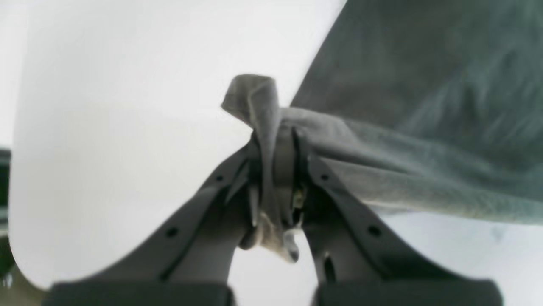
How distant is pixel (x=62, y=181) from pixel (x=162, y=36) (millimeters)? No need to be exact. Around 210 millimetres.
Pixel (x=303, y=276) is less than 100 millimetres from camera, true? No.
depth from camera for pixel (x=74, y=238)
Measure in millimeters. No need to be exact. Around 268 millimetres.
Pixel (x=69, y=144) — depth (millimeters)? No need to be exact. Around 276 millimetres.
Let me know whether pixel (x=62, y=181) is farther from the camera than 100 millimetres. Yes.
